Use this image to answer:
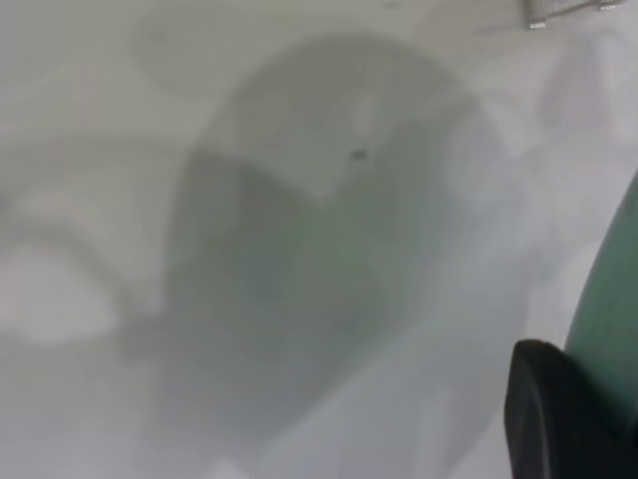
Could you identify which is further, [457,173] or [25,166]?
[457,173]

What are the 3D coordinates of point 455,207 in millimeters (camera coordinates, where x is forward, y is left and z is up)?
(277, -59, 18)

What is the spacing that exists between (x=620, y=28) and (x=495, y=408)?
24.2 centimetres

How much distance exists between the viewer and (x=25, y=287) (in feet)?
0.54

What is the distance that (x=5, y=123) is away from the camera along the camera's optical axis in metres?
0.16

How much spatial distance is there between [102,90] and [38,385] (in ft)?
0.27

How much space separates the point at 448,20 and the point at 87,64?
0.17 meters

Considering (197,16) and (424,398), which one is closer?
(197,16)

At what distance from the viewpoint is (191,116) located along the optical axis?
0.19 meters

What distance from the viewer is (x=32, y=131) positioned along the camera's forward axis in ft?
0.54

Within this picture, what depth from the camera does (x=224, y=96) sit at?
20.1cm

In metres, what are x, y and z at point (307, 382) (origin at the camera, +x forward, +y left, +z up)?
(0.225, 0.007, -0.050)

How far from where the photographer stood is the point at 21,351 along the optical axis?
0.16 m

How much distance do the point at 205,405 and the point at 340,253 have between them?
0.07 metres

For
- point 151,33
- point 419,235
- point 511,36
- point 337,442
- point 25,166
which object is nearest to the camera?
point 25,166

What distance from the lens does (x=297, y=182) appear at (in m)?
0.22

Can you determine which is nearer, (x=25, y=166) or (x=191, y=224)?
(x=25, y=166)

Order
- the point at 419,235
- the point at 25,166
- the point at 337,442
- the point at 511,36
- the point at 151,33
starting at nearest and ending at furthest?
the point at 25,166, the point at 151,33, the point at 337,442, the point at 419,235, the point at 511,36

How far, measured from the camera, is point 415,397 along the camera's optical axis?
26.1 centimetres

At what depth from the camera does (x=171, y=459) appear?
19.1 centimetres

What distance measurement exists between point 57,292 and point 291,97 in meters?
0.10

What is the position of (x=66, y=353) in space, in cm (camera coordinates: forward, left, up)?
(17.1, 7.2, -3.0)

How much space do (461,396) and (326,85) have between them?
0.501ft
